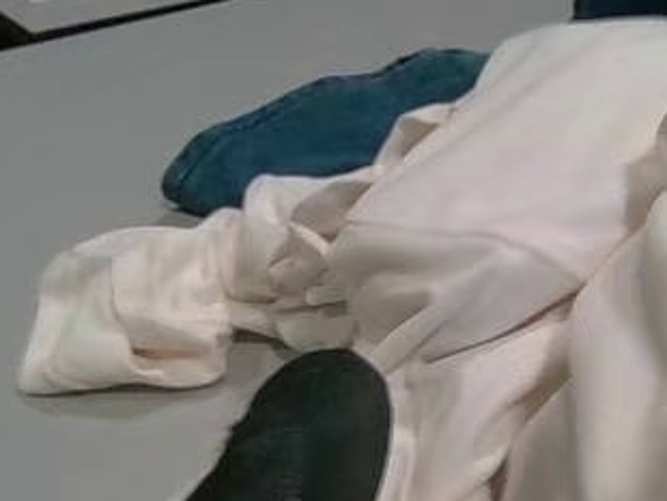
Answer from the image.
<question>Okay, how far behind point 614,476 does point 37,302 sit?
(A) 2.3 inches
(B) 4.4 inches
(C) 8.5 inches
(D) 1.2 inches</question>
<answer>C</answer>
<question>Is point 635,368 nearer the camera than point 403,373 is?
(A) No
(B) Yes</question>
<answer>B</answer>
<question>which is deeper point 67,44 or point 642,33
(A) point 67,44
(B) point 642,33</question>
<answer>A</answer>
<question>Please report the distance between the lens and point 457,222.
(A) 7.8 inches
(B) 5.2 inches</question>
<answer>A</answer>
